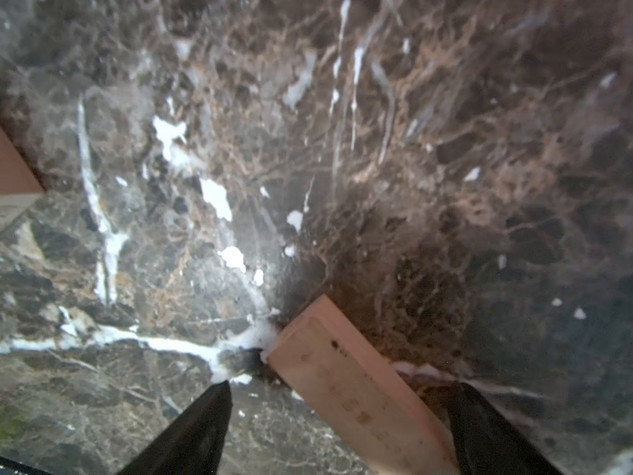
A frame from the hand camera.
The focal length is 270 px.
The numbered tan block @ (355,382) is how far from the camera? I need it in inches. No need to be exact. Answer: Roughly 3 in
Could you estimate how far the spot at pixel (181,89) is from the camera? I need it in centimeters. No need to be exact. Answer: Roughly 9 cm
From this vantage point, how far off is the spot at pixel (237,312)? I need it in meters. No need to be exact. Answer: Roughly 0.10 m
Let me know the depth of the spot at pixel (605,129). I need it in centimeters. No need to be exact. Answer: Roughly 7 cm
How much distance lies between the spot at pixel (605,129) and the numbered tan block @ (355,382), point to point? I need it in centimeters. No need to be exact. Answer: Roughly 10 cm
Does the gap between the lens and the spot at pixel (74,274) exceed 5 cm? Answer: Yes
